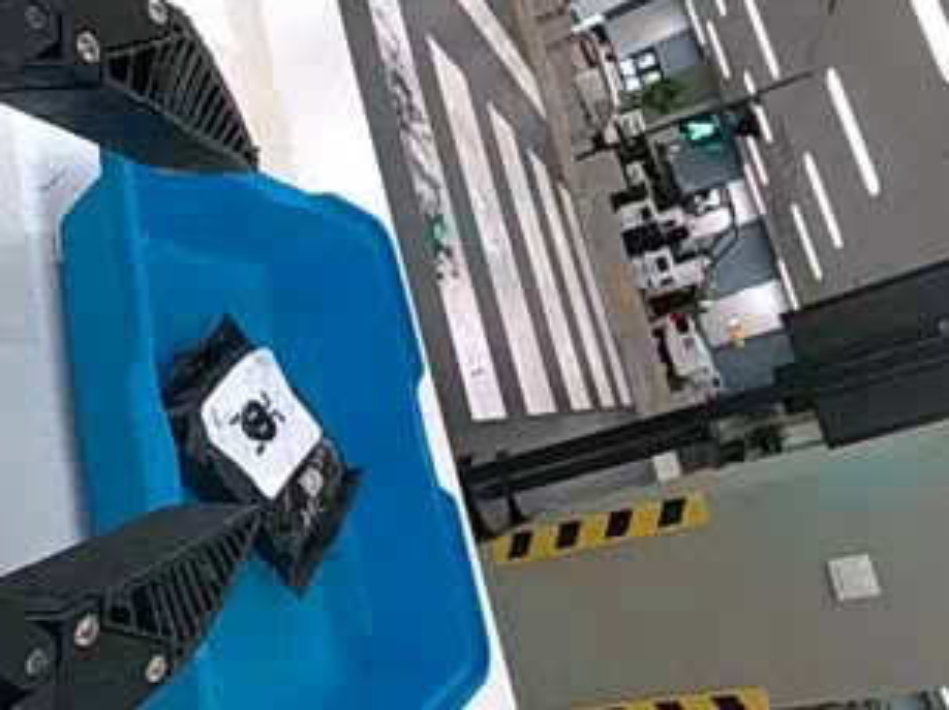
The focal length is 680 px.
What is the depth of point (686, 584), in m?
2.27
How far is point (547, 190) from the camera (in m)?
5.73
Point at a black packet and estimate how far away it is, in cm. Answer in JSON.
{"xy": [243, 423], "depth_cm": 35.6}
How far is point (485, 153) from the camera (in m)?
4.09
